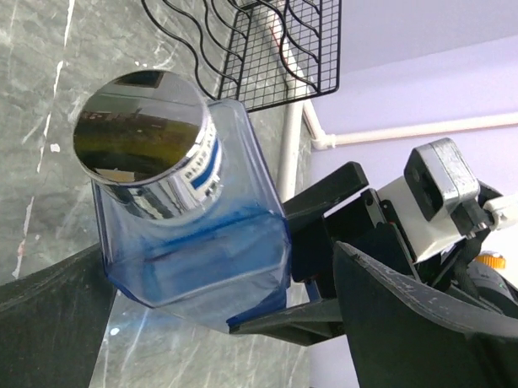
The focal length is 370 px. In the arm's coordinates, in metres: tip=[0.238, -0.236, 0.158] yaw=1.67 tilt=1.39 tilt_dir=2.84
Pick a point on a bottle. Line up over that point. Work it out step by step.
Bottle: pixel (196, 245)
Going straight down, the gripper lands at: (2, 258)
Offset right in the picture ≈ -0.038 m (measured parallel to the ground, though from here the point appears right of the landing spot)
Offset up in the picture ≈ -0.004 m
Picture right, in the arm's axes = (cos(yaw), sin(yaw)) = (cos(1.67), sin(1.67)) = (-0.099, 0.995)
Picture up, in the arm's axes = (-sin(yaw), cos(yaw)) = (-0.995, -0.099)
Move = offset right × picture right + offset up × picture up = -0.038 × (-0.099, 0.995) + (-0.004) × (-0.995, -0.099) = (0.008, -0.037) m
Target = tip + move = (0.238, -0.236) + (0.008, -0.037) = (0.246, -0.273) m
Distance to move = √(0.008² + (-0.037)²) = 0.038 m
Already lined up (within 0.02 m)? 0.038 ≥ 0.02, so no
